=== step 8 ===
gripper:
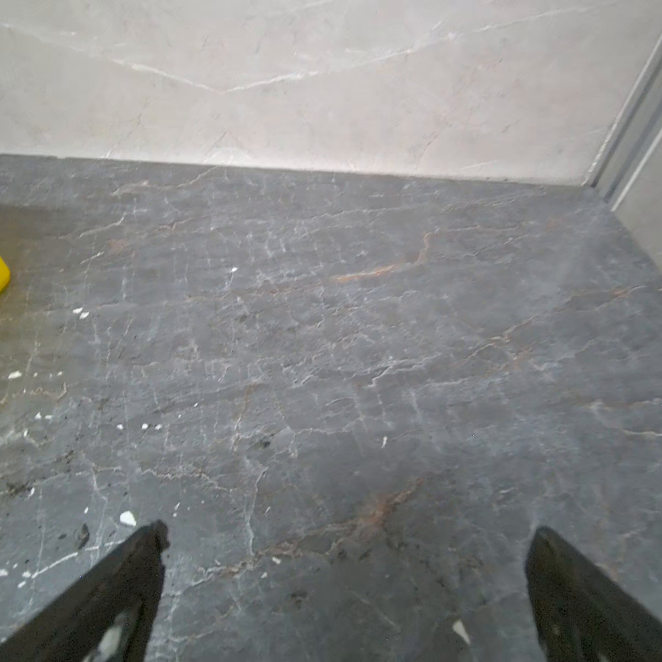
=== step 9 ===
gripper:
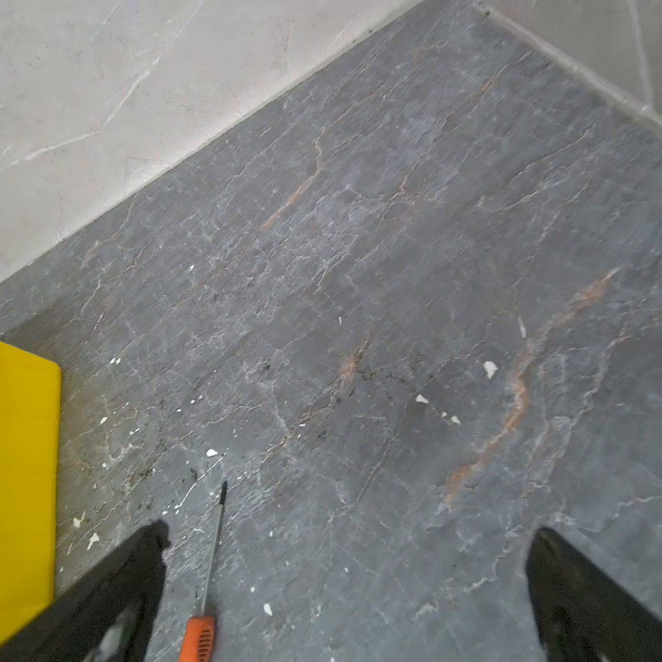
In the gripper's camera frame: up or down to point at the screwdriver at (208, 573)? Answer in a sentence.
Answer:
In the camera picture, the jaws need to travel toward the screwdriver at (208, 573) by going down.
